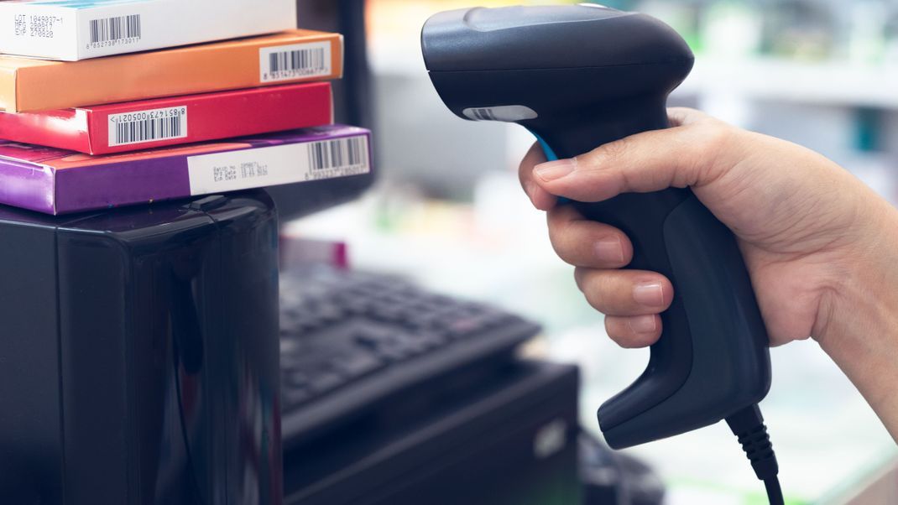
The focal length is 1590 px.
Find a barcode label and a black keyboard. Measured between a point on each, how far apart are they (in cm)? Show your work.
Barcode label: at (279, 165), depth ≈ 57.3 cm
Black keyboard: at (377, 346), depth ≈ 72.2 cm
Difference across the image ≈ 8.0 cm
Depth difference = 72.2 - 57.3 = 14.9 cm
Straight-line distance = √(difference across the image² + depth difference²) = √(8.0² + 14.9²) = 16.9 cm
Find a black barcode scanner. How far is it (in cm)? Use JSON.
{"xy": [665, 227], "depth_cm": 61.5}
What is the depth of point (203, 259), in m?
0.533
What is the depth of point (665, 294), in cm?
62.0
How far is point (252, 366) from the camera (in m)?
0.559
